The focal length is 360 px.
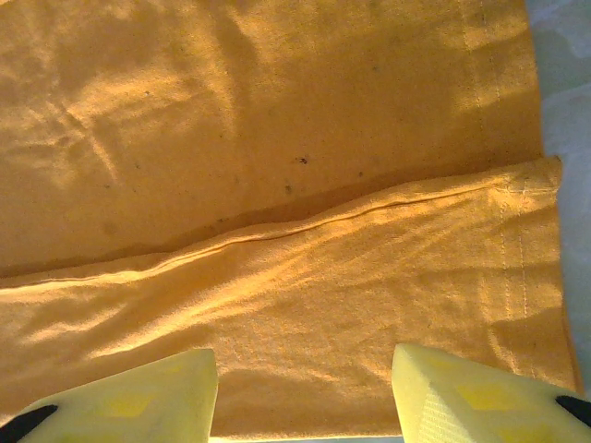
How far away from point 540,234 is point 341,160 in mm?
90

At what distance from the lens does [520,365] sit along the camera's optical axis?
0.166 metres

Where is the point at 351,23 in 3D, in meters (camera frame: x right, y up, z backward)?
(0.021, 0.080, -0.143)

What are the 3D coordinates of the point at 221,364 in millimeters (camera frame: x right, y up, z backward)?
(-43, -79, -199)

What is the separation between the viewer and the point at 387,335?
17.7 centimetres

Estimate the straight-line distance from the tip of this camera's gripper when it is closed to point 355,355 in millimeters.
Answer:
101

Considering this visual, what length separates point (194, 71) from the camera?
0.159 metres

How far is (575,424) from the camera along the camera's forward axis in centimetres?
5.6

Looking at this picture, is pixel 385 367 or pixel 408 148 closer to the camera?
pixel 408 148

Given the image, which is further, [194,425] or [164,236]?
[164,236]

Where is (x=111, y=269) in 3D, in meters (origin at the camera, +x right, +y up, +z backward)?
(-0.099, -0.025, -0.189)

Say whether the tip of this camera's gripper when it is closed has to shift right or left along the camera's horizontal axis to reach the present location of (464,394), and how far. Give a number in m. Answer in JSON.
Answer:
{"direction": "right", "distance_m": 0.030}

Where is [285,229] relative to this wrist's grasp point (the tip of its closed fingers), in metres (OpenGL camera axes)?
(-0.007, 0.033, -0.068)

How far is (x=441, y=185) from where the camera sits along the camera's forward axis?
0.145 metres

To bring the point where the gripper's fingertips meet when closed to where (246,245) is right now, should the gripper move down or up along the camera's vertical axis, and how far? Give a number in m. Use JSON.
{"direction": "up", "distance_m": 0.026}

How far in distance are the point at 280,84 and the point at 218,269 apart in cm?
9.0

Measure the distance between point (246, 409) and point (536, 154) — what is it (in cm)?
19.6

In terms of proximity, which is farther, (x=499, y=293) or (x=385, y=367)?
(x=385, y=367)

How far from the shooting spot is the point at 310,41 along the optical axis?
148mm

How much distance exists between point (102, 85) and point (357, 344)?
0.582 feet

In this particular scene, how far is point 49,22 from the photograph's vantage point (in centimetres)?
16.8

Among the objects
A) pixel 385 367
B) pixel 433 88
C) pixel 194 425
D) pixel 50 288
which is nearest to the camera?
pixel 194 425

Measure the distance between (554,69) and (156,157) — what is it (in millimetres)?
173

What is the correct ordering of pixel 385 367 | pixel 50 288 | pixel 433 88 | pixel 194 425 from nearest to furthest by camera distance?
pixel 194 425, pixel 433 88, pixel 385 367, pixel 50 288

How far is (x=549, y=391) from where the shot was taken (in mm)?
65

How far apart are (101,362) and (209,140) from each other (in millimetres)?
152

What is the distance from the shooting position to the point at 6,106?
0.607 feet
